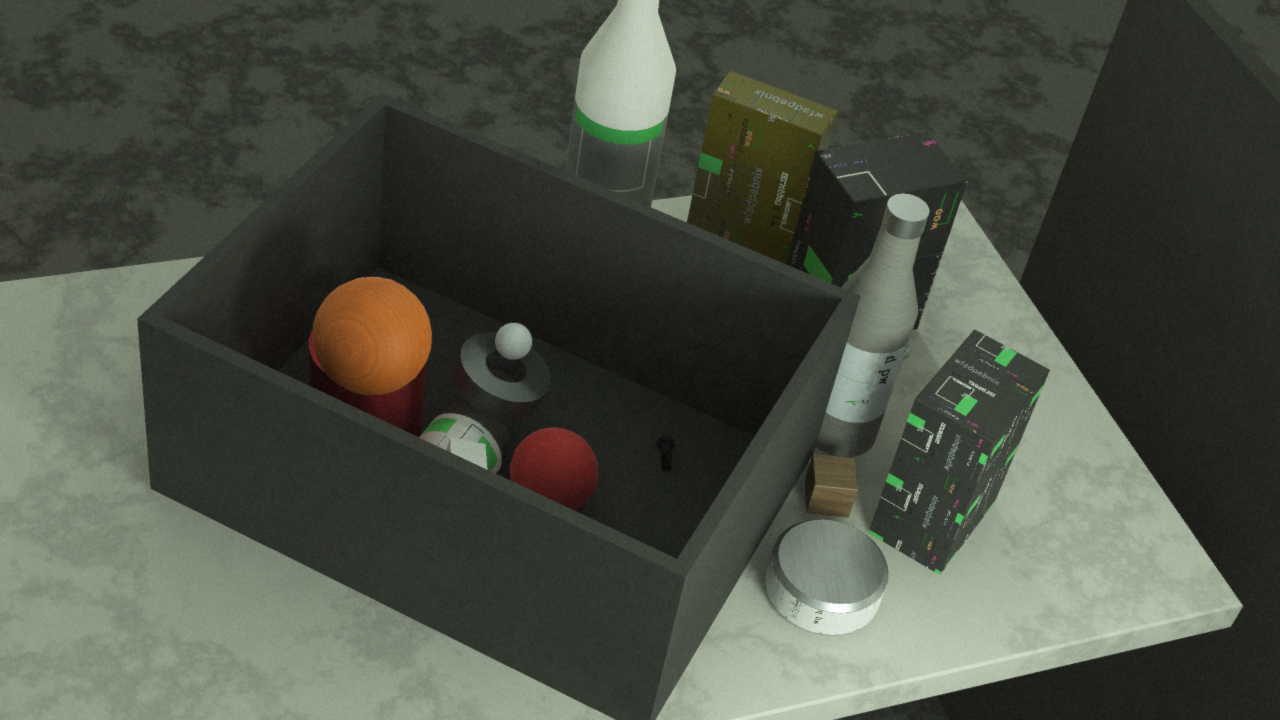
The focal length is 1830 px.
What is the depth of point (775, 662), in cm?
127.9
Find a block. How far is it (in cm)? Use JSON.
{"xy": [830, 485], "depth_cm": 136.0}
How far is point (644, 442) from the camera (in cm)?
140.6
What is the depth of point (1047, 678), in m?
1.968
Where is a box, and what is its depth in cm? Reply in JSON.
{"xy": [957, 450], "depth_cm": 127.6}
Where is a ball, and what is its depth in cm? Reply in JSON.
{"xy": [513, 341], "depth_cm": 133.1}
